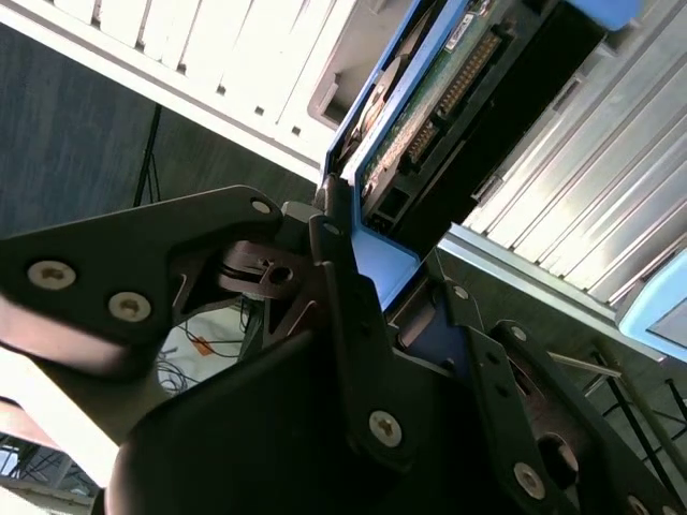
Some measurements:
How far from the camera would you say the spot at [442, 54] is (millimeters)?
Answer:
I'd estimate 127 millimeters.
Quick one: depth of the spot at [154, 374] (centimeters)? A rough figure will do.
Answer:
About 7 centimeters.
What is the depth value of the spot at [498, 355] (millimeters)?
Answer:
Looks like 98 millimeters.
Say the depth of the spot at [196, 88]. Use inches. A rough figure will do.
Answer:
It's roughly 16 inches from the lens.
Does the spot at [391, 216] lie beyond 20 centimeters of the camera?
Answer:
Nope
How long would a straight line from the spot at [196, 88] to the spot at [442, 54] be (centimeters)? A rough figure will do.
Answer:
About 34 centimeters.
